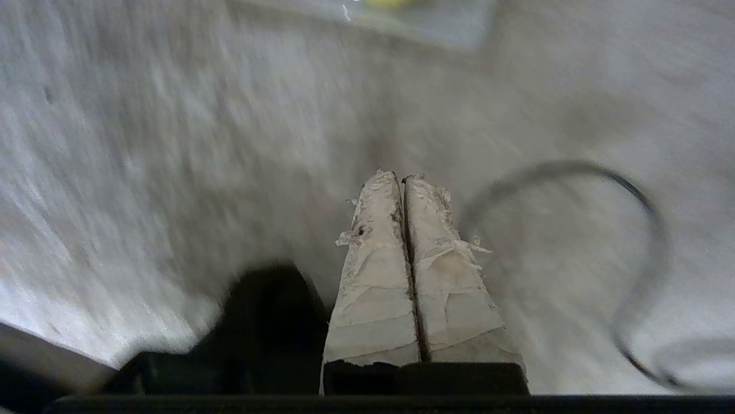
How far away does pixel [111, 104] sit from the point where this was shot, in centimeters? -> The camera is 47.9 cm from pixel [111, 104].
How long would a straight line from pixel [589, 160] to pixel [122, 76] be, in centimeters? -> They're about 54.3 cm apart.
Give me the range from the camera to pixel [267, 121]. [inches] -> 17.1 in, roughly.
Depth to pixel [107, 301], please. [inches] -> Approximately 29.2 in.
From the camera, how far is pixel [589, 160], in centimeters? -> 36.4 cm, roughly.
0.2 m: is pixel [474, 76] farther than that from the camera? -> Yes.
